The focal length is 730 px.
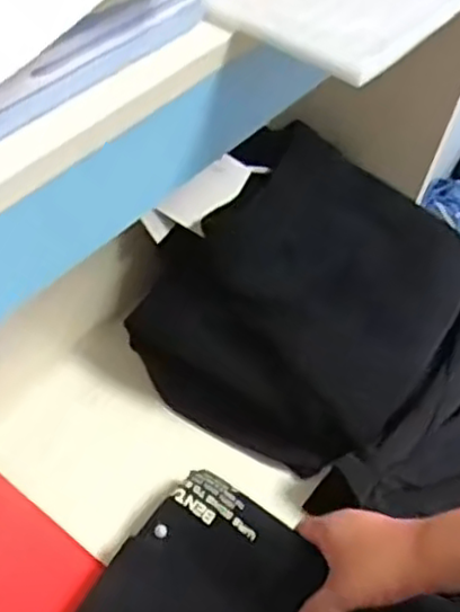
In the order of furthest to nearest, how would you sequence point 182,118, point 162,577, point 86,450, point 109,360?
1. point 109,360
2. point 86,450
3. point 162,577
4. point 182,118

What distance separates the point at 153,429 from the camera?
778mm

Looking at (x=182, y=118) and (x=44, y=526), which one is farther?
(x=44, y=526)

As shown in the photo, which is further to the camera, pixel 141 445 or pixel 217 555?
pixel 141 445

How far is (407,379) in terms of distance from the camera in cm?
80.3

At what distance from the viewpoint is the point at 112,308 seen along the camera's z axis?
0.829 metres

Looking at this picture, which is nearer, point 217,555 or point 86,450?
point 217,555

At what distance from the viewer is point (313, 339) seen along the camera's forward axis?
2.619 feet

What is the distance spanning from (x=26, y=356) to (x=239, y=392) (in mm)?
229

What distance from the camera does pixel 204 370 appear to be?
767mm

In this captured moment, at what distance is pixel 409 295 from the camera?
817 mm

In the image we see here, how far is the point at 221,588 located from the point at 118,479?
0.176 m

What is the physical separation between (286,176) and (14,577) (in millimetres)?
487

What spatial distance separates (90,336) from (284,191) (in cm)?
26.7

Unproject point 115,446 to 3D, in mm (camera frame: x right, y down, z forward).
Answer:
(-122, 151, 766)

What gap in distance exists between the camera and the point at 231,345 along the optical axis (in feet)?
2.559

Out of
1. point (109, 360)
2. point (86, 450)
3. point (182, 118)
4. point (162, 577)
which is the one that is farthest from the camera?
point (109, 360)

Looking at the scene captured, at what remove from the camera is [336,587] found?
584 mm

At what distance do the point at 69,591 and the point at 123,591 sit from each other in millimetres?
49

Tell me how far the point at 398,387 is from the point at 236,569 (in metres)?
0.276

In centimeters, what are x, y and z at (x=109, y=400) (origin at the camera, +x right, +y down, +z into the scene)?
(-13.0, 10.3, 77.9)

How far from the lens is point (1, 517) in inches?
26.15

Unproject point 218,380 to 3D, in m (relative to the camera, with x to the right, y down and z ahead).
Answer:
(-0.014, 0.079, 0.767)
